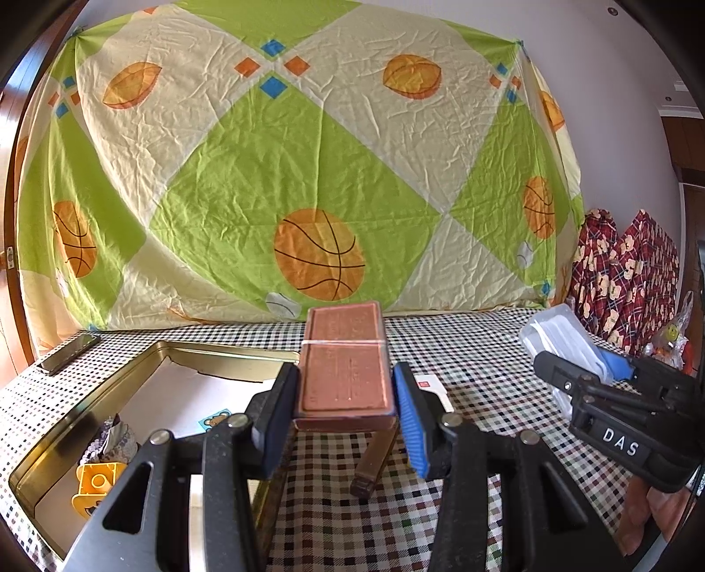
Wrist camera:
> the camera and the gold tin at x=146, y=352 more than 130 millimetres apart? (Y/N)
Y
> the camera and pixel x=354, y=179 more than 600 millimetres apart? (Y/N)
N
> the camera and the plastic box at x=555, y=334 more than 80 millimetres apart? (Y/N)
Y
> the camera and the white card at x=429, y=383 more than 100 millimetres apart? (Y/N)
Y
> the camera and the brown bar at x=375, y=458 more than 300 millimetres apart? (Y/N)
N
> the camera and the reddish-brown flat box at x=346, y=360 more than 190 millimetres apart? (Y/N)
N
